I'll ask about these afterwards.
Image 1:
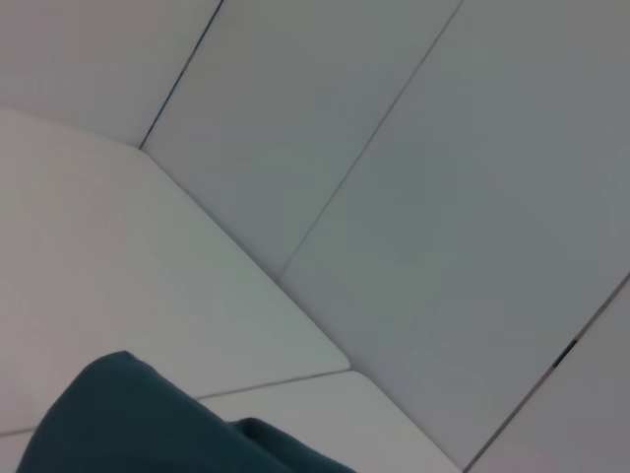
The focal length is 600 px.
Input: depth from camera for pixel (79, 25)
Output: about 89 centimetres
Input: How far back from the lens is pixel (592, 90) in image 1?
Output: about 73 centimetres
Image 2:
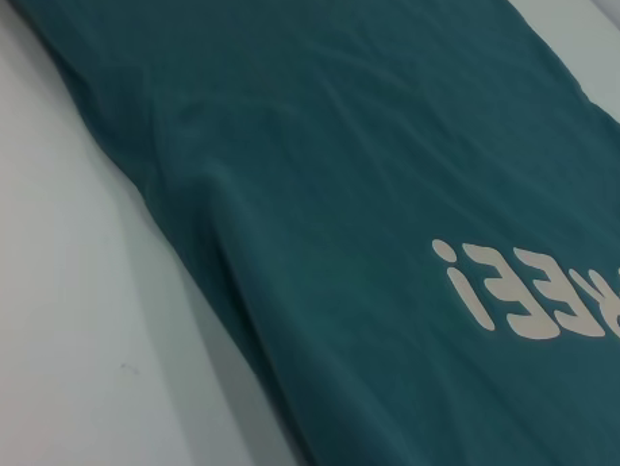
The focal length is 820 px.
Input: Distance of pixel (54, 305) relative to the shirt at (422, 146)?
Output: about 25 centimetres
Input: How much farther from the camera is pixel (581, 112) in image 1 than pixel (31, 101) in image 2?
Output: 46 centimetres
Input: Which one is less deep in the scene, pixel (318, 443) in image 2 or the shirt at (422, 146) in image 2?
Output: pixel (318, 443) in image 2
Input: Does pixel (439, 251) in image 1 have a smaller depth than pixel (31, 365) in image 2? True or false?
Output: false
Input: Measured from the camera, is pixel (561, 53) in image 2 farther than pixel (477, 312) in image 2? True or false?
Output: true
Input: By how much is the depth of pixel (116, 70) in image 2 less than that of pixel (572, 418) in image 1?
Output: 40 centimetres
